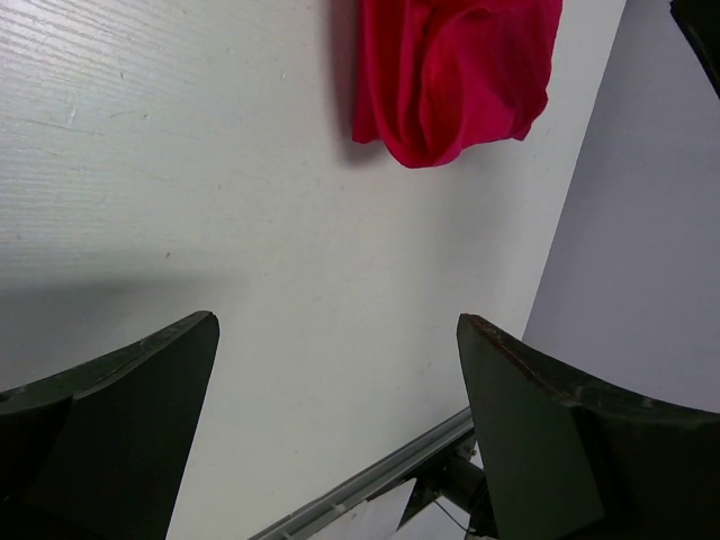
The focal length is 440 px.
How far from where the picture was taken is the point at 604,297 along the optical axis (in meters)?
0.754

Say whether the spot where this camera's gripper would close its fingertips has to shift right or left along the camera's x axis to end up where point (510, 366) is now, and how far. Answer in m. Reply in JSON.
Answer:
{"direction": "right", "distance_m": 0.042}

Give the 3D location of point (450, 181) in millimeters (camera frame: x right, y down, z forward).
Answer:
(95, -89, 425)

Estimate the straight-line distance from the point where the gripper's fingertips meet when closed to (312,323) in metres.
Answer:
0.189

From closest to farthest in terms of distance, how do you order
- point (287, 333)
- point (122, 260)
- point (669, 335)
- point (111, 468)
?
point (111, 468)
point (122, 260)
point (287, 333)
point (669, 335)

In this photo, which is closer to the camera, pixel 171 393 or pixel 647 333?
pixel 171 393

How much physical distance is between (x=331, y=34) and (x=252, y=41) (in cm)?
5.9

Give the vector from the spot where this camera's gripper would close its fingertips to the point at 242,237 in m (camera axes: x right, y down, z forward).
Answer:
(-0.060, -0.038, 0.114)

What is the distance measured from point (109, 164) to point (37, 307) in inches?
2.79

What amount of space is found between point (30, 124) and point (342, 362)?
27.7 centimetres

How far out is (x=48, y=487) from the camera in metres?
0.070

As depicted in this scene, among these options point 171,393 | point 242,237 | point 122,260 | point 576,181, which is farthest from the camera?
point 576,181

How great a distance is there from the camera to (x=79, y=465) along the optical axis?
7.7 centimetres

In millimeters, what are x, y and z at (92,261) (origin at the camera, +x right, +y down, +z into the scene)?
(-121, -6, 204)

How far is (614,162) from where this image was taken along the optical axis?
732 millimetres

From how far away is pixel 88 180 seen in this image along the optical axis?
193mm

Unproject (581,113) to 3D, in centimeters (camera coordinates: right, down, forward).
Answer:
(34.0, -23.9, 64.9)

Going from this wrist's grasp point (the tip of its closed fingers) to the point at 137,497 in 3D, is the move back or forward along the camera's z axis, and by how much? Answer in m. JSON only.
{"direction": "back", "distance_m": 0.052}

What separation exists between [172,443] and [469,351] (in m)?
0.089

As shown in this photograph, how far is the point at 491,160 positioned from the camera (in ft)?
1.561

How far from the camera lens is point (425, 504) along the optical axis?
63.9 cm

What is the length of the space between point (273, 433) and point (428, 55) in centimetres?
28.9

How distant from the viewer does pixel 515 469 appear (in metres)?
0.098

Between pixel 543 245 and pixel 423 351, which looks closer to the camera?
pixel 423 351

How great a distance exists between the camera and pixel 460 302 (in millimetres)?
527

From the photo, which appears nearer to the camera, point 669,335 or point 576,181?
point 669,335

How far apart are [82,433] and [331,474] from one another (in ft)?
1.270
